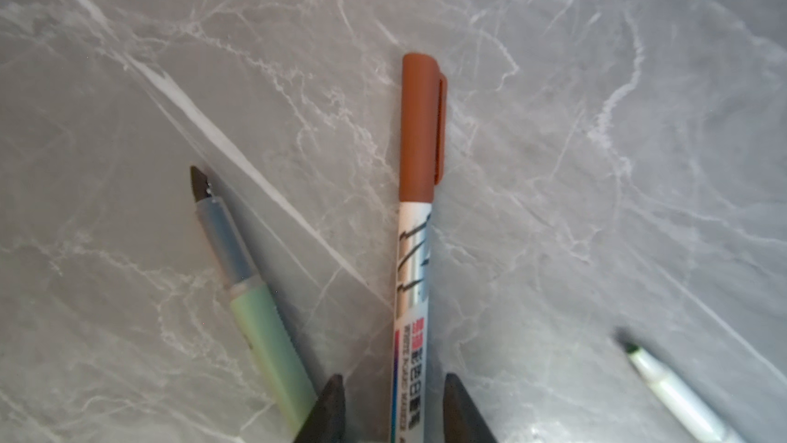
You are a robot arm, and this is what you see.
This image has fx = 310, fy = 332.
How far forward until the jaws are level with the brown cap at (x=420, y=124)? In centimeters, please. 3
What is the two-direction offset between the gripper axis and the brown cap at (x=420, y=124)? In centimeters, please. right: 1, then up: 7
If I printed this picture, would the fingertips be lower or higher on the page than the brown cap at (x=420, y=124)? Lower.
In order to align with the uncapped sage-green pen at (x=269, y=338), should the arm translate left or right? left
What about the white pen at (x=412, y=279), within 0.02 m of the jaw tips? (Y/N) N.
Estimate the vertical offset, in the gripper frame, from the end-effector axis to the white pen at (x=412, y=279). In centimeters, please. up: 3
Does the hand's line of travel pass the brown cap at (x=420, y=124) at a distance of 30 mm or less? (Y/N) N.
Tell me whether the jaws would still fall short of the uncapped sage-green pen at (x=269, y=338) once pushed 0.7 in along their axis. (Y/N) N.
